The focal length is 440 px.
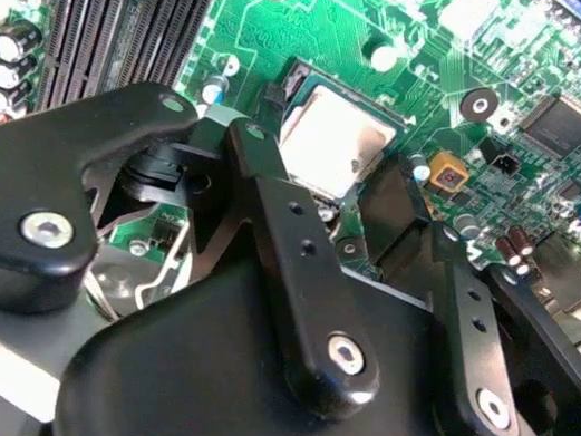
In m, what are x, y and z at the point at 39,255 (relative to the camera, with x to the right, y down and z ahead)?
(-0.034, 0.005, 0.060)

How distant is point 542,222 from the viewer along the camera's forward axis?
6.83 inches

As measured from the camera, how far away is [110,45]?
0.126 m

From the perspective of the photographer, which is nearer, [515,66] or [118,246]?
[515,66]

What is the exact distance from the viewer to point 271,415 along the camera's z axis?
0.061 m

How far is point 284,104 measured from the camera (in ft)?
0.430

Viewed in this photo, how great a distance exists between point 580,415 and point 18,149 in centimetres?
12.2

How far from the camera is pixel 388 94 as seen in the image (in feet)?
0.460

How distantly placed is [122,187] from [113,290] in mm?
118

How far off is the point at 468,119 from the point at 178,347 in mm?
122

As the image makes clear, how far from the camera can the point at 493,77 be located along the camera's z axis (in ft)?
0.445

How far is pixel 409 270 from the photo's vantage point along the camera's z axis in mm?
116

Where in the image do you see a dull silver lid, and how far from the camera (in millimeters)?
[336,138], 149 millimeters

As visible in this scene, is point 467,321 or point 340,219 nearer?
point 467,321

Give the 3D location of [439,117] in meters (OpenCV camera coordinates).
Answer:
(0.049, -0.033, 0.145)

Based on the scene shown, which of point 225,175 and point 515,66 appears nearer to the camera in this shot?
point 225,175

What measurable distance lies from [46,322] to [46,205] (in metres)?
0.018

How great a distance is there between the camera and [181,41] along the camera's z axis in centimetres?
12.5
